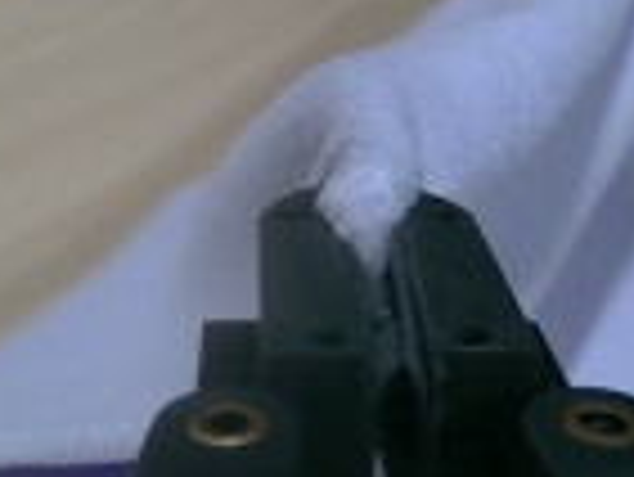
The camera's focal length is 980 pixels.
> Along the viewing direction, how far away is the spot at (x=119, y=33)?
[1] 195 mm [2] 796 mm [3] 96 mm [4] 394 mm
4
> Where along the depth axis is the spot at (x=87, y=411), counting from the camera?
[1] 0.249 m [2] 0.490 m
1
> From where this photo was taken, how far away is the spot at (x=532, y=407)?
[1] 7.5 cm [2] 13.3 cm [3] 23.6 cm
1
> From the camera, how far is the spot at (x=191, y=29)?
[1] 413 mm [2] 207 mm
1
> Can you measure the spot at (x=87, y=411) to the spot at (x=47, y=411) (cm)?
1.0 cm
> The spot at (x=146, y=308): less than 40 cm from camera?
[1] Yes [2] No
1
